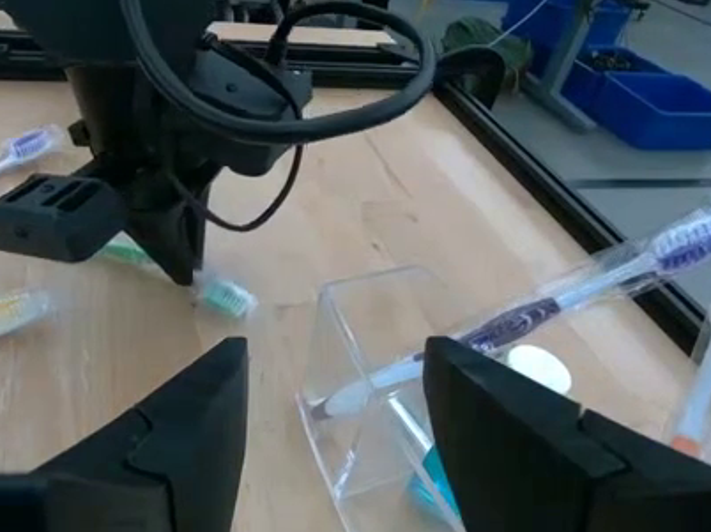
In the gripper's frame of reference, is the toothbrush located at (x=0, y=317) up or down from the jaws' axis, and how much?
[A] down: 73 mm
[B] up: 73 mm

A

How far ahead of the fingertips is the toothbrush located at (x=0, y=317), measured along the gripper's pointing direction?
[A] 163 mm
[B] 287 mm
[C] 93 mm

A

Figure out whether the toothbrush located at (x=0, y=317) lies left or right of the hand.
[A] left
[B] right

A

